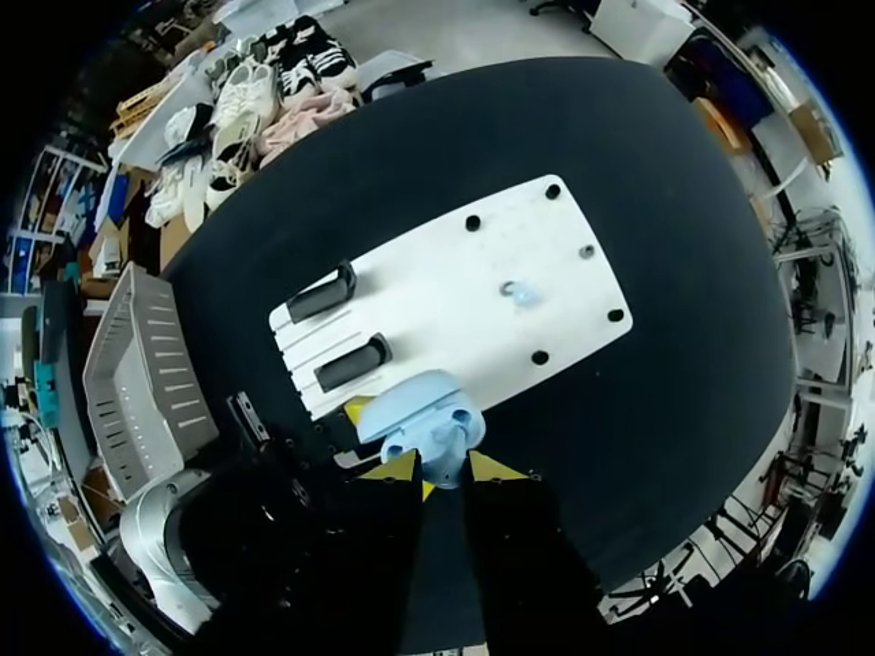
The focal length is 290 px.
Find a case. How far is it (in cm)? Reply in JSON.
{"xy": [425, 425], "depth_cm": 11.1}
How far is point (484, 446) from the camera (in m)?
0.24
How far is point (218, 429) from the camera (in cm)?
25.0
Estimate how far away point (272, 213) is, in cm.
23.8
